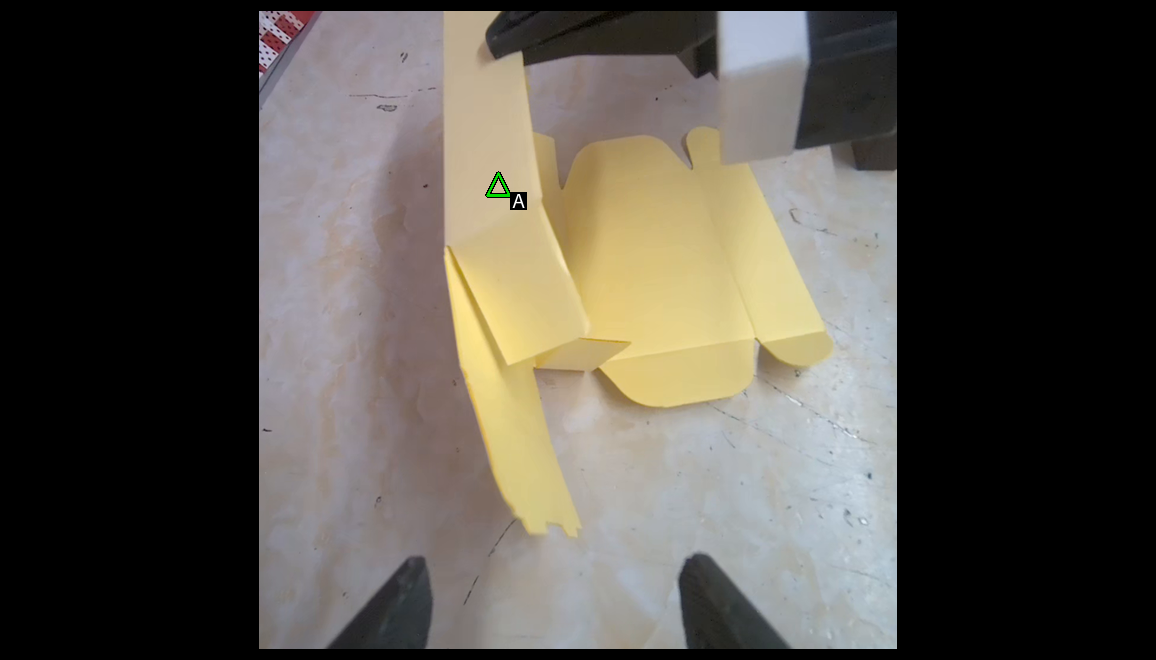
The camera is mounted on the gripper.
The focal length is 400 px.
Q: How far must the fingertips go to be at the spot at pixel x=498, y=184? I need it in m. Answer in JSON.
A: {"result_m": 0.116}
